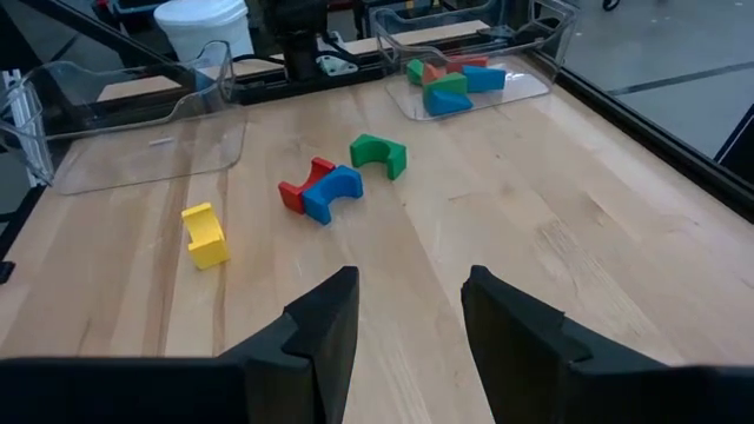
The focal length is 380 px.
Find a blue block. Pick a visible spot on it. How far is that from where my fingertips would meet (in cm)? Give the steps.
Where the fingertips would meet: at (416, 278), depth ≈ 10.9 cm
Blue block: at (338, 184), depth ≈ 41.0 cm
Forward = object depth − fingertip depth = 41.0 − 10.9 = 30.1 cm
Right of the fingertips ≈ -5.5 cm
Down from the fingertips ≈ -5.0 cm
Distance = √(forward² + right² + down²) = √(30.1² + (-5.5)² + (-5.0)²) = 31.0 cm
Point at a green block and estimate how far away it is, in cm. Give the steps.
Pixel: (372, 148)
Edge pixels: (350, 146), (405, 165)
Apparent span = √((405 − 350)² + (165 − 146)²) = 58 px
Real span ≈ 6.8 cm
Depth = focal length × real span ÷ apparent span = 380 × 6.8 ÷ 58 = 44.6 cm
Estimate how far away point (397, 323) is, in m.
0.310
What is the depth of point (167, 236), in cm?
40.3
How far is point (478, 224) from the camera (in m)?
0.380
